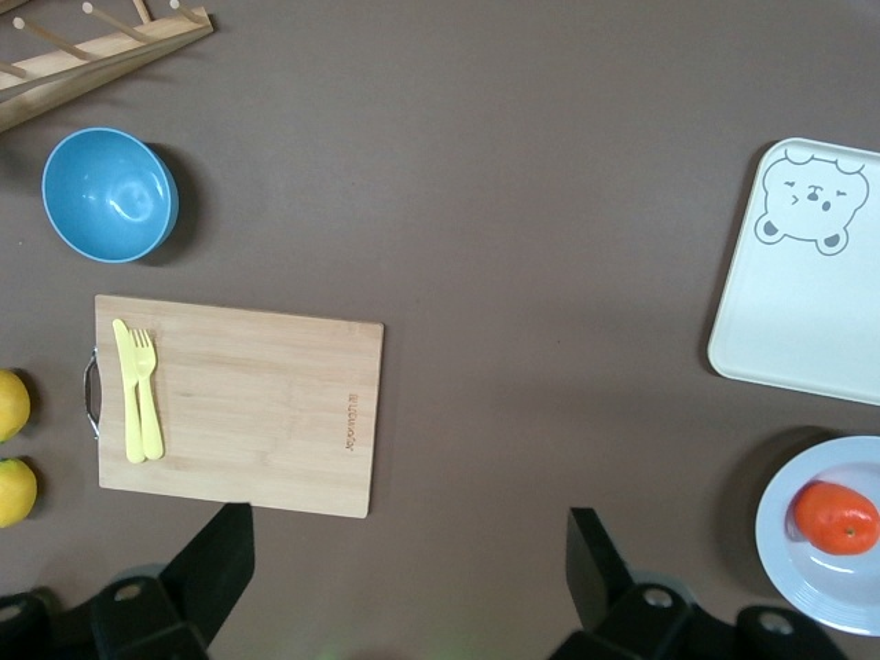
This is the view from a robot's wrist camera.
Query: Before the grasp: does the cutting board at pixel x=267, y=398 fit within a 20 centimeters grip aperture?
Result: No
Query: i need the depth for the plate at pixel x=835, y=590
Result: 65.1 centimeters
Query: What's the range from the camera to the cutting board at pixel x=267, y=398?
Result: 61.6 centimeters
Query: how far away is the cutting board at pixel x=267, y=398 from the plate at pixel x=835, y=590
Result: 72.8 centimeters
